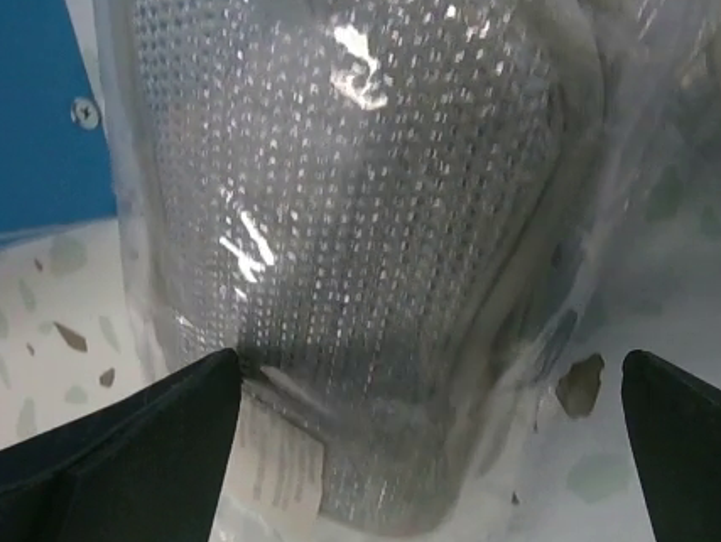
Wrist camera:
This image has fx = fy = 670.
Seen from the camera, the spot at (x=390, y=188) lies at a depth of 117 mm.
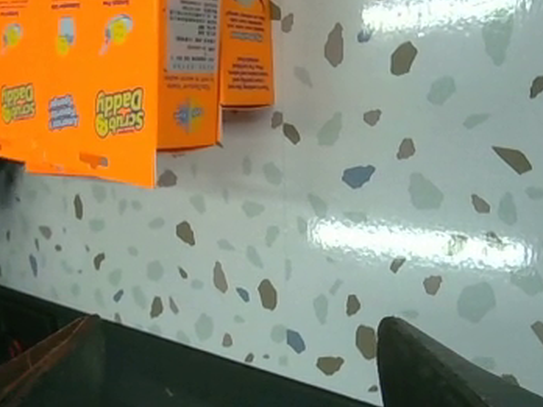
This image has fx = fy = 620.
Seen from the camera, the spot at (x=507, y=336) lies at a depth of 276 mm.
